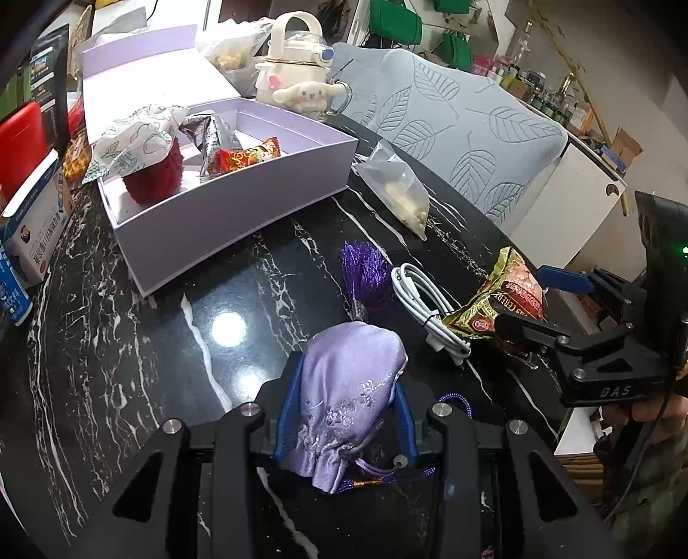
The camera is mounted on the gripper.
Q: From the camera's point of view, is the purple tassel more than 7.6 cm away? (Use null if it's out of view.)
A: yes
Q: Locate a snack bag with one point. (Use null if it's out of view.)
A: (x=503, y=297)
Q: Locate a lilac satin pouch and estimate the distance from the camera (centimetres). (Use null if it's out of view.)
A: (x=353, y=366), 9.8 cm
